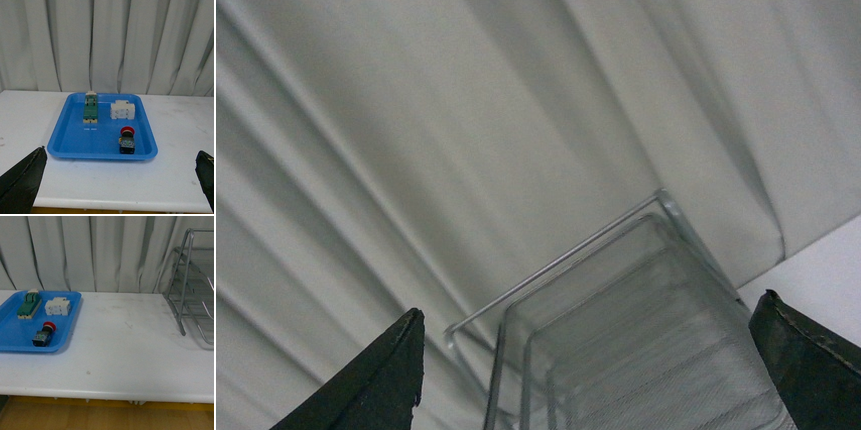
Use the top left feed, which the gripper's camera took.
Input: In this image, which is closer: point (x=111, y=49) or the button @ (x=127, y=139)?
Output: The button @ (x=127, y=139).
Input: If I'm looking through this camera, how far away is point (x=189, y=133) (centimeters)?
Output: 55.7 cm.
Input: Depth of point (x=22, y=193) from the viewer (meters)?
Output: 0.076 m.
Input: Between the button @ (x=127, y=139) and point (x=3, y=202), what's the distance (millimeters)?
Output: 404 mm.
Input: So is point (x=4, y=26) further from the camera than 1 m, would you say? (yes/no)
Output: No.
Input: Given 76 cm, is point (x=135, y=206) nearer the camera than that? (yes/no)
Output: Yes.
